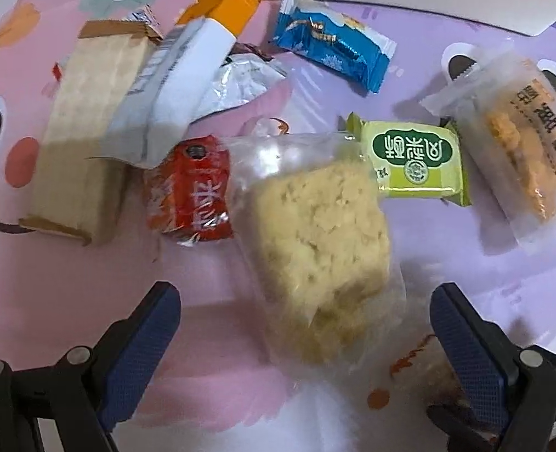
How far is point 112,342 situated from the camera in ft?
0.263

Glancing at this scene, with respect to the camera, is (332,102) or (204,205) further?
(332,102)

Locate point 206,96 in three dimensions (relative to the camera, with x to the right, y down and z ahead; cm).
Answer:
(-3.4, -6.0, 14.8)

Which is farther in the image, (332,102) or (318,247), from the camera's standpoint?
(332,102)

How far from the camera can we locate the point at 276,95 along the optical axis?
0.181 m

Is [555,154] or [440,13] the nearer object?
[555,154]

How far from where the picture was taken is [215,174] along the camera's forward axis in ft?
0.462

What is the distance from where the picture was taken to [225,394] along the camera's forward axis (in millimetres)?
154

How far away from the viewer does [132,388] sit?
79 millimetres

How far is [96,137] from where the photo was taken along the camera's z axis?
0.495 ft

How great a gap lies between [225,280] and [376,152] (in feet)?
0.321

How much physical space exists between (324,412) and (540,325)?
0.484 ft

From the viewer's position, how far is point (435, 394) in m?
0.152

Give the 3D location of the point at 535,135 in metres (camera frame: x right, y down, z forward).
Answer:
(0.139, -0.046, 0.138)

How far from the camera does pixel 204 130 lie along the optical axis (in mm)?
174

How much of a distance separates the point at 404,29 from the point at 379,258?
0.168 metres

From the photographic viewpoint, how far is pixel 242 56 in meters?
0.159

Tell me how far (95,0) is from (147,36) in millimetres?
110

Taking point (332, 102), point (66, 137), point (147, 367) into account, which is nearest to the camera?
point (147, 367)

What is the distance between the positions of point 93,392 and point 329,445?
133mm

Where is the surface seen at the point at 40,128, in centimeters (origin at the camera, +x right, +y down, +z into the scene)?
(-15.7, -5.9, 17.4)

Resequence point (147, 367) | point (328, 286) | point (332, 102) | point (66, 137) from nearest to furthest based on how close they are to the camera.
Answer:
point (147, 367) → point (328, 286) → point (66, 137) → point (332, 102)

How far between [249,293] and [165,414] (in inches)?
3.20
